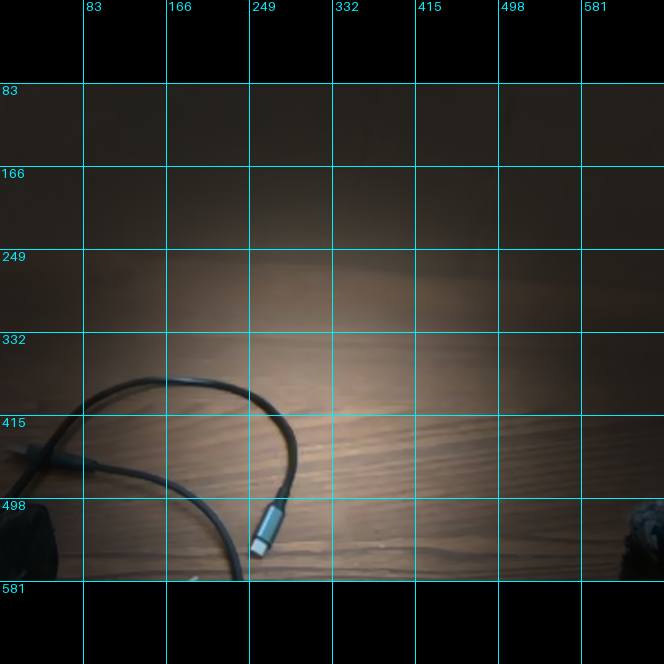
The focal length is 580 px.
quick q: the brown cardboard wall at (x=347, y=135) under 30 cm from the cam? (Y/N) N
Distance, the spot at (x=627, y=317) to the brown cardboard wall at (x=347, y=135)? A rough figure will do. 36 cm
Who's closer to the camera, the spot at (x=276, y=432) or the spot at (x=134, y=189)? the spot at (x=276, y=432)
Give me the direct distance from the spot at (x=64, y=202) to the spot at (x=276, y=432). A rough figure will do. 34 cm
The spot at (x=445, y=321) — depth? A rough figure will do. 56 cm
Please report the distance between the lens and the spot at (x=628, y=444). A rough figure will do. 43 cm
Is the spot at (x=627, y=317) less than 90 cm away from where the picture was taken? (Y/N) Y
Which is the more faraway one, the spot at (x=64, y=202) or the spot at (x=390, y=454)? the spot at (x=64, y=202)
